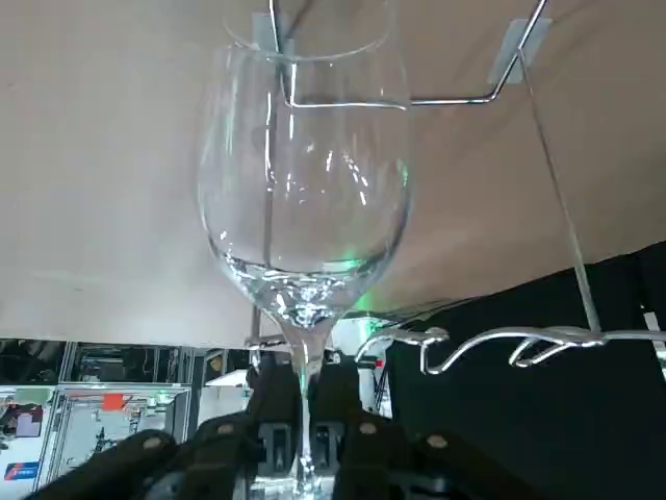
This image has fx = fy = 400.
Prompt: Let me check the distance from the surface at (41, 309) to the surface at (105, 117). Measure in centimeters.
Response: 92.2

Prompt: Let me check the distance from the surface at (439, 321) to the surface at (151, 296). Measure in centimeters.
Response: 80.8

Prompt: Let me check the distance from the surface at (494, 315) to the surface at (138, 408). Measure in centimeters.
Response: 487.0

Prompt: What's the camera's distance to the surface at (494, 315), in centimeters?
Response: 110.1

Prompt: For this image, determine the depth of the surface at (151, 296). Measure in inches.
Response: 38.2

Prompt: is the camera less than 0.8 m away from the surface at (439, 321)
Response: No.

